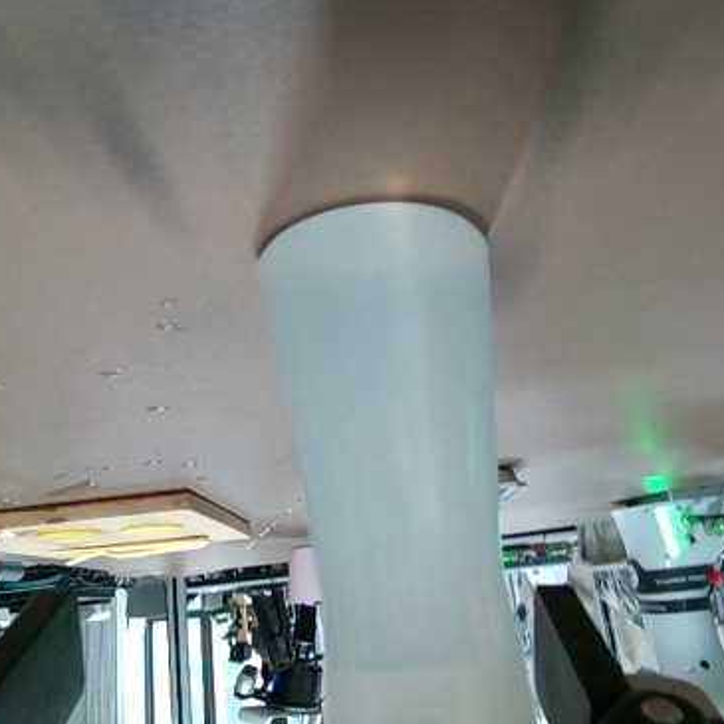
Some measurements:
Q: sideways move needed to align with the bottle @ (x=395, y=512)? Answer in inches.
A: Right by 0.8 in.
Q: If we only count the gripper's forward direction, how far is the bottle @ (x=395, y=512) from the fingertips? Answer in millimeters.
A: About 27 mm.
